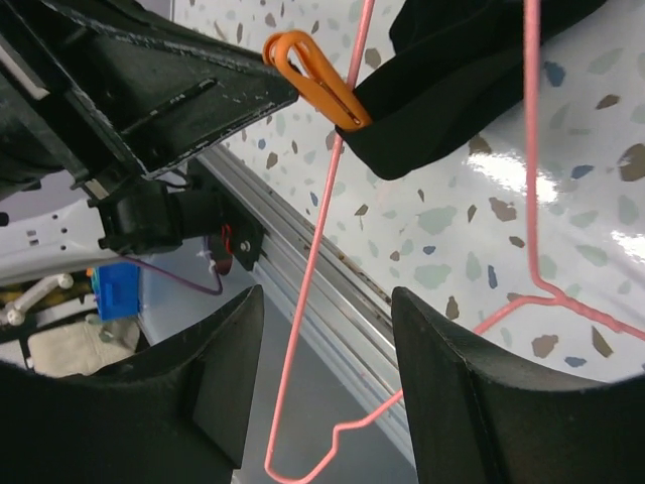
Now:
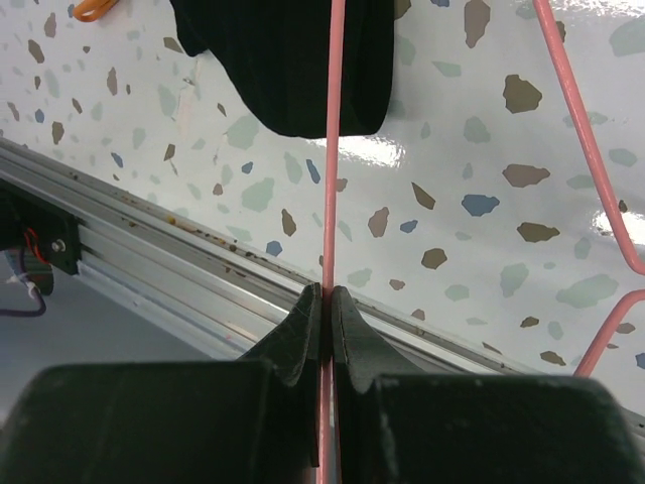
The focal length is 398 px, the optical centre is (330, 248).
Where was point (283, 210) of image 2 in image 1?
[451, 297]
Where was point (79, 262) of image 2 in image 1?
[255, 263]
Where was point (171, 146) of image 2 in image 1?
[365, 207]
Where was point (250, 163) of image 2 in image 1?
[433, 247]
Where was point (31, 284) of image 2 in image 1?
[213, 262]
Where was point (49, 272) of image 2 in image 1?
[230, 260]
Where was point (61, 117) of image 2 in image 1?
[279, 151]
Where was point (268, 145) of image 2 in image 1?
[455, 240]
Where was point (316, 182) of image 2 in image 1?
[492, 287]
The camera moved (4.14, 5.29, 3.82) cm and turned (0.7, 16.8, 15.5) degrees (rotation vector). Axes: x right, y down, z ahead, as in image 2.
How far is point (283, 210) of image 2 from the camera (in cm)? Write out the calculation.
In image 1: (451, 297)
Lens distortion: small
Corrected for the turn = (451, 297) rotated by (-0.7, -16.8, -15.5) degrees = (341, 282)
Shift in y = 282 − 210 = 72 px
Pixels from centre = 282 − 248 = 34 px
Depth = (focal length × move down − pixels from centre × move ahead) ÷ shift = (398 × 5.29 − 34 × 3.82) ÷ 72 = (2105.42 − 129.88) ÷ 72 = 1975.54 ÷ 72 = 27.4 cm
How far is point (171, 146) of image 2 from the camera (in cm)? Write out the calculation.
In image 1: (365, 207)
Lens distortion: small
Corrected for the turn = (365, 207) rotated by (-0.7, -16.8, -15.5) degrees = (237, 219)
Shift in y = 219 − 146 = 73 px
Pixels from centre = 219 − 248 = -29 px
Depth = (focal length × move down − pixels from centre × move ahead) ÷ shift = (398 × 5.29 − (-29) × 3.82) ÷ 73 = (2105.42 − (-110.78)) ÷ 73 = 2216.2 ÷ 73 = 30.4 cm
